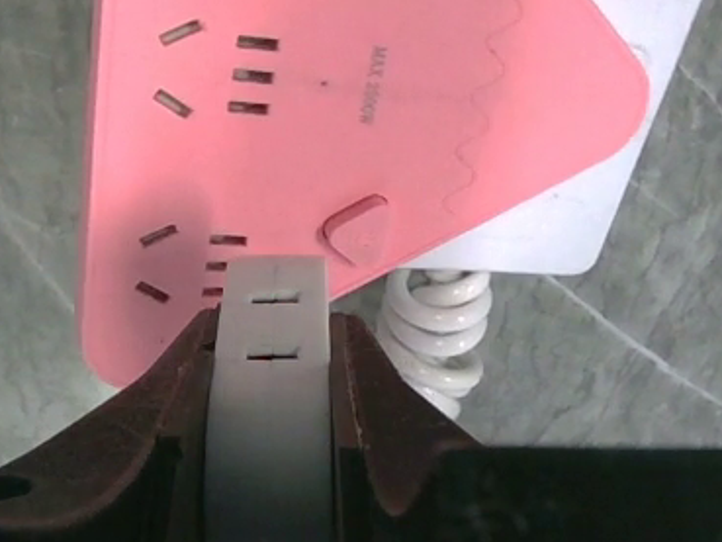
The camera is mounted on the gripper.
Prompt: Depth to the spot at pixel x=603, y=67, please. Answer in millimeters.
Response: approx. 177 mm

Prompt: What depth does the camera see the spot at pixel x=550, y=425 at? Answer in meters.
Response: approx. 0.330 m

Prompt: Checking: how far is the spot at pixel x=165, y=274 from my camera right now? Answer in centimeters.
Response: approx. 17.4 cm

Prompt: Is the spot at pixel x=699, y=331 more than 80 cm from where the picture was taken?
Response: no

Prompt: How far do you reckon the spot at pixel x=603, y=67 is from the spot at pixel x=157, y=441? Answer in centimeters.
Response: approx. 12.8 cm

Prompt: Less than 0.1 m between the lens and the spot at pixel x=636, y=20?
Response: no

